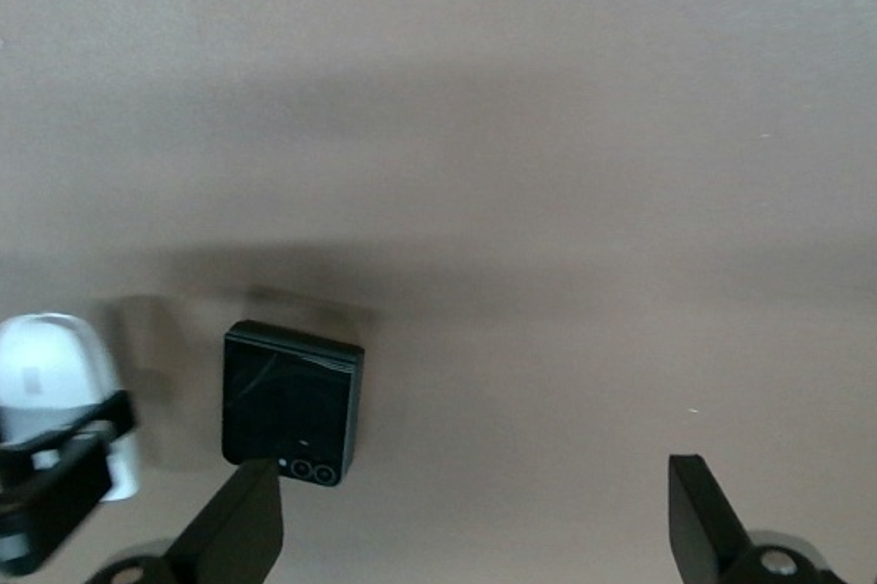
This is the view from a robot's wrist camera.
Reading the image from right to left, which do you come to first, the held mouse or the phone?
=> The phone
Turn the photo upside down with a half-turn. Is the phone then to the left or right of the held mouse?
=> Left
